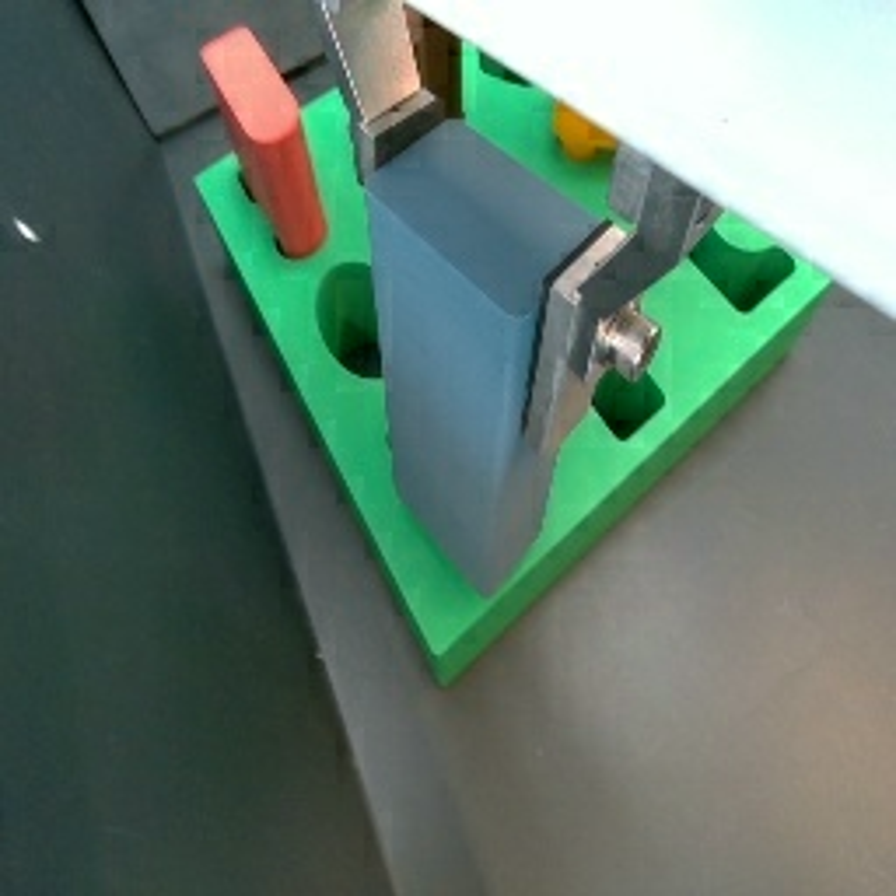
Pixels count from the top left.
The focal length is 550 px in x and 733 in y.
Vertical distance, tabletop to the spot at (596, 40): 0.203 m
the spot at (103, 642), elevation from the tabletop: 0.111 m
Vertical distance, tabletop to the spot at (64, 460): 0.112 m
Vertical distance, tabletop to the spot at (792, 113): 0.207 m
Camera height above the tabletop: 0.249 m
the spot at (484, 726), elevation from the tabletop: 0.000 m
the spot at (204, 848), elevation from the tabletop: 0.092 m
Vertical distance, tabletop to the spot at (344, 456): 0.050 m
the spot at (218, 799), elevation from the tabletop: 0.083 m
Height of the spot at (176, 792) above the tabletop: 0.098 m
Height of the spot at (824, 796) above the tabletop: 0.000 m
